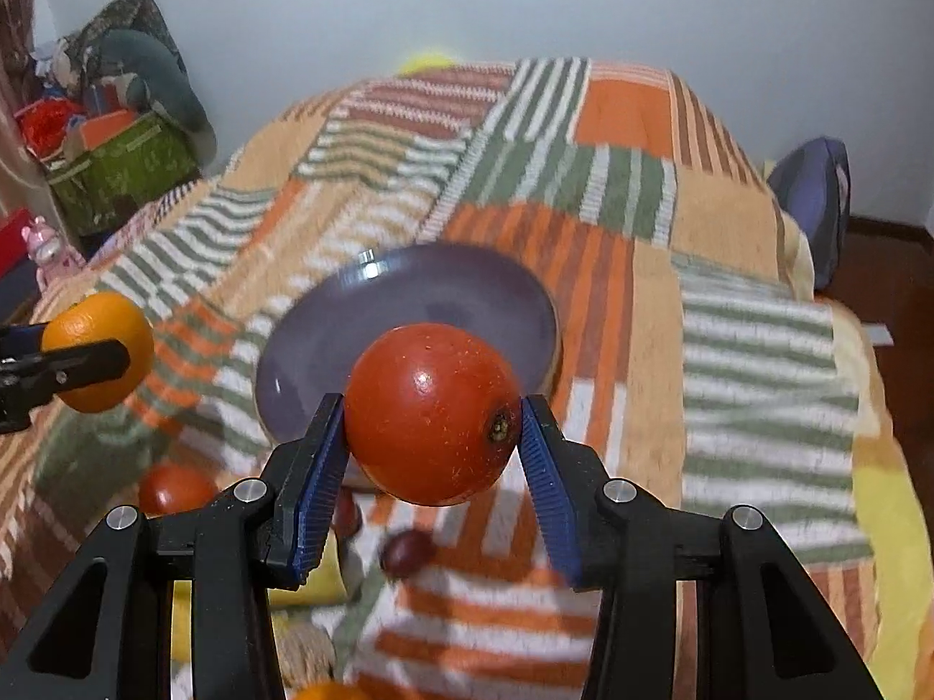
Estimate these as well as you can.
Assuming the lens faces north, is the small orange at pixel column 102, row 317 west or east of the red tomato at pixel column 433, row 421?
west

If the image were flipped only top to bottom, which side of the small orange at pixel column 102, row 317 would the red tomato at pixel column 433, row 421 be on, left or right?
right

Which would a tape measure from the camera show a smaller reading for, the red tomato at pixel column 433, row 421 or the small orange at pixel column 102, row 317?
the red tomato

If both were the same real size, which would look bigger in the photo: the small orange at pixel column 102, row 317 or the red tomato at pixel column 433, row 421?
the red tomato

